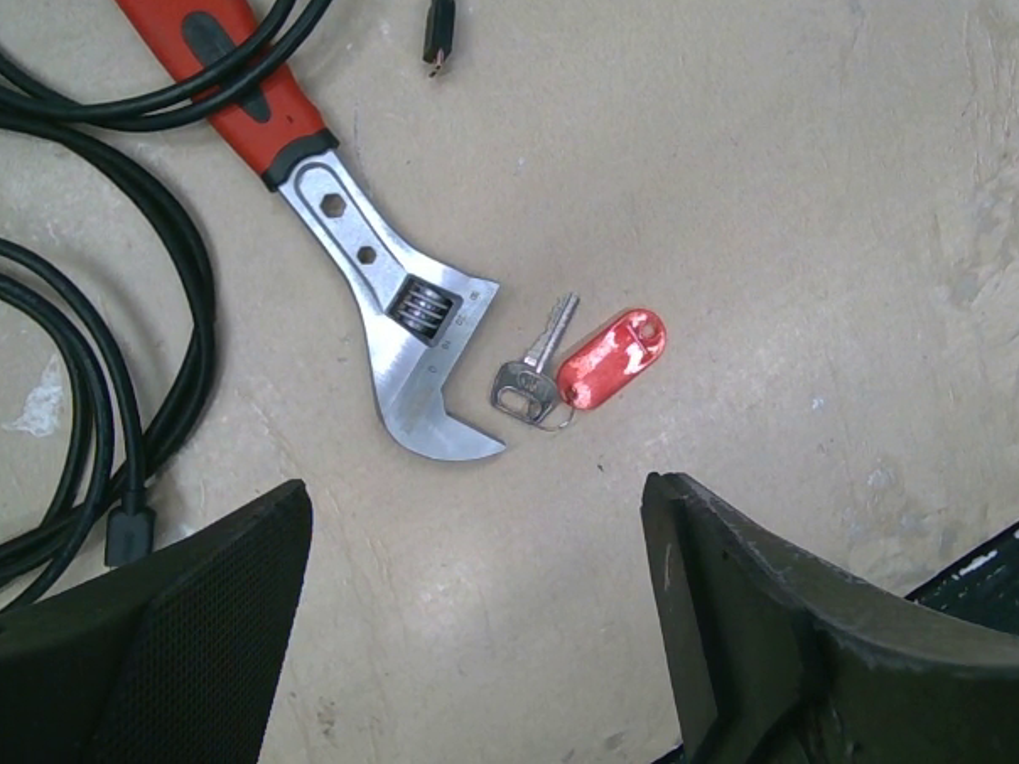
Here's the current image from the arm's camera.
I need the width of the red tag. 2.1 centimeters
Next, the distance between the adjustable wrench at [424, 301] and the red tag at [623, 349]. 7.9 centimeters
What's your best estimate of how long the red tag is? 4.8 centimeters
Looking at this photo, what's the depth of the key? 27.7 centimeters
